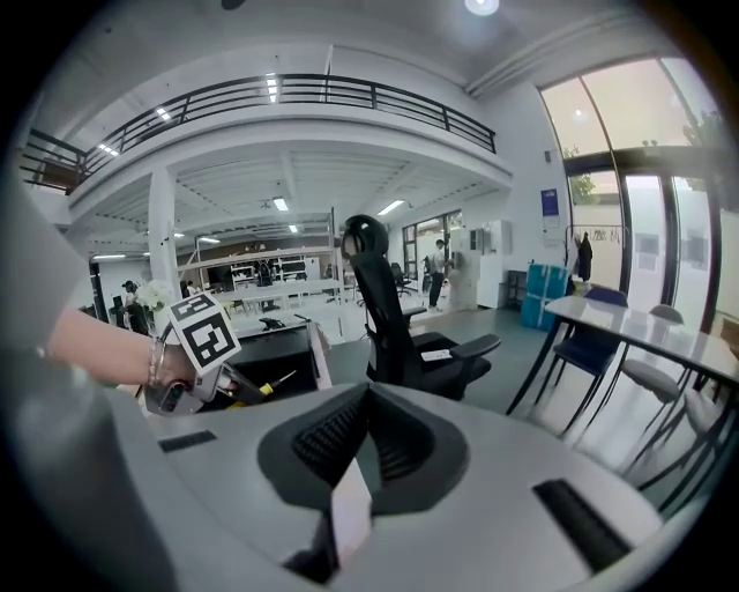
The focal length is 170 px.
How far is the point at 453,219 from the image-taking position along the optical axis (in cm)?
445.3

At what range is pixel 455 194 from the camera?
3879mm

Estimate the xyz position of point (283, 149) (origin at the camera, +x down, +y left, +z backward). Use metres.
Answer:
(-1.686, 1.012, -1.499)

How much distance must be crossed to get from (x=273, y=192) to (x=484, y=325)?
183.88 inches

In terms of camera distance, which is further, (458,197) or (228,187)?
(458,197)

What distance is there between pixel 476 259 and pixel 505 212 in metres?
1.194

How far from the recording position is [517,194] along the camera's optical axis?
2490 millimetres

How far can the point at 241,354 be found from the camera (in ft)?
0.975

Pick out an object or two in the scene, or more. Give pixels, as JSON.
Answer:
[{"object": "screwdriver", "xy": [266, 389]}]

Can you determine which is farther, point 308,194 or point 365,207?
point 365,207

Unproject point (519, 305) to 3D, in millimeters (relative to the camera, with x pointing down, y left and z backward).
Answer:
(167, -2936, -2864)

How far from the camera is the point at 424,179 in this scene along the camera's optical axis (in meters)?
3.180

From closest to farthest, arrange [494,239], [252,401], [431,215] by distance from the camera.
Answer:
[252,401], [494,239], [431,215]

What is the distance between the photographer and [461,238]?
142.38 inches

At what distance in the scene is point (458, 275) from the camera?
380.9cm

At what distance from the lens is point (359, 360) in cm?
180.2

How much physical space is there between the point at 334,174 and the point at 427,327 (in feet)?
10.327

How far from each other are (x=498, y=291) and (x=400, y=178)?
282.9cm
